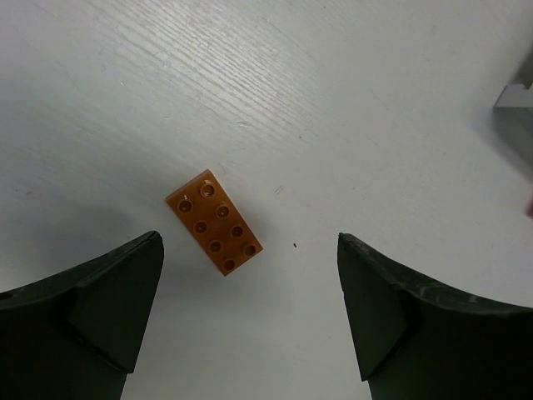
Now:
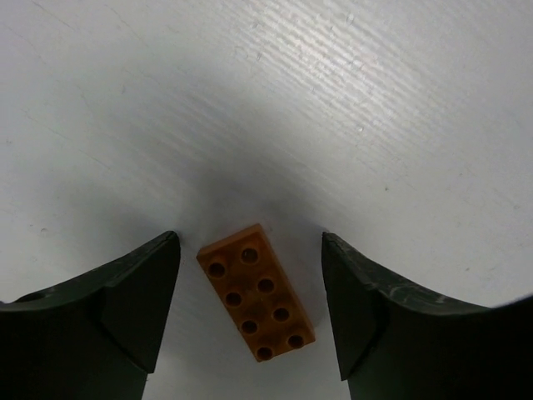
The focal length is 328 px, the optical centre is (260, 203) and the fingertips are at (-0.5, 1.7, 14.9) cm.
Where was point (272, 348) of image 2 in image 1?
[234, 260]
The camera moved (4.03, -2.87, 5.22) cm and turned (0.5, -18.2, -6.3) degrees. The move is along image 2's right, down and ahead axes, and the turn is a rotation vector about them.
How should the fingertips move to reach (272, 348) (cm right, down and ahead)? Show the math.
Match in image 1: (234, 260)
Lens distortion: small
With the camera's turn undone = (234, 260) rotated by (-0.5, 18.2, 6.3) degrees = (333, 267)
Shift in y = 267 - 348 = -81 px
Pixels from centre = 267 - 203 = 64 px
Depth = (focal length × move down - pixels from centre × move ahead) / shift = (328 × (-2.87) - 64 × 5.22) / (-81) = (-941.36 - 334.08) / (-81) = -1275.44 / (-81) = 15.7 cm
Right of the camera = (x - centre x) × depth / focal length = (272 - 260) × 15.7 / 328 = 0.6 cm
Down from the camera = (y - centre y) × depth / focal length = (348 - 203) × 15.7 / 328 = 6.9 cm
From the fingertips = (right, down, depth) - fingertips = (0.6, 6.9, 15.7) - (-0.5, 1.7, 14.9) = (1.1, 5.2, 0.8) cm
Would the fingertips close on that exact spot? no
